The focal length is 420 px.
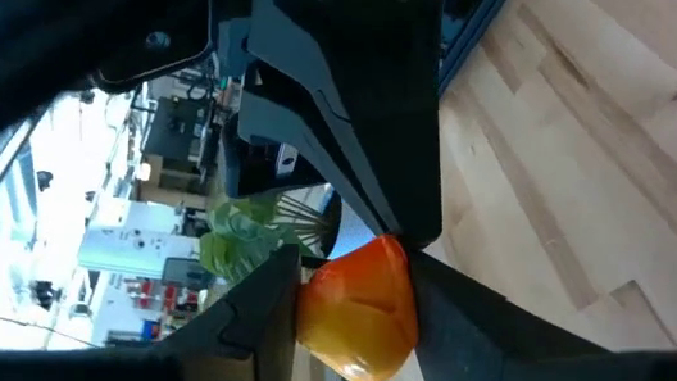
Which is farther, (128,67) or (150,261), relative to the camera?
(150,261)

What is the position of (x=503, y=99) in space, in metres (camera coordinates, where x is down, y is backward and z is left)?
(-0.082, -0.383, -0.148)

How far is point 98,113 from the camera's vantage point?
4525 mm

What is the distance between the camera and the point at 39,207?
165.50 inches

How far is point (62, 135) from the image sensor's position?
4.32m

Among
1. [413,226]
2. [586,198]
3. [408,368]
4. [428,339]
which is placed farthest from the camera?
[408,368]

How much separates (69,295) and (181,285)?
46.40 inches

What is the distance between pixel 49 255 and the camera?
4.27 m

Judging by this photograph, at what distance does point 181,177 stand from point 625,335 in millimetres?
4879

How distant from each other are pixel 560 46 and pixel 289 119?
0.29 m

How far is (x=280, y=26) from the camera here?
0.11 m

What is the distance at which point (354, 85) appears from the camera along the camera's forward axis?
112 millimetres

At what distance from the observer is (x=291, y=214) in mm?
440

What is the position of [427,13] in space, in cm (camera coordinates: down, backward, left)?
(-5.2, -12.4, -2.6)

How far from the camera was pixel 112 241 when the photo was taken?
15.250 ft

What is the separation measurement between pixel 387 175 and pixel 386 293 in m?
0.03

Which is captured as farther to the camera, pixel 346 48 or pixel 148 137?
pixel 148 137

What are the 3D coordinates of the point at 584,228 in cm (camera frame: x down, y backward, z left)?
(2.6, -28.5, -16.3)

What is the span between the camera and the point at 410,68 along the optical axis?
11.9 cm

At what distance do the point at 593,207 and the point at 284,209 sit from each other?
0.890 feet

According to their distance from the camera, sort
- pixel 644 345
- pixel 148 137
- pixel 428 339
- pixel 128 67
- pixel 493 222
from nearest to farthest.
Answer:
pixel 428 339
pixel 128 67
pixel 644 345
pixel 493 222
pixel 148 137

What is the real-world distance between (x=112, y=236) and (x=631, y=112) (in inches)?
206.70

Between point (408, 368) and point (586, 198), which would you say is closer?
point (586, 198)
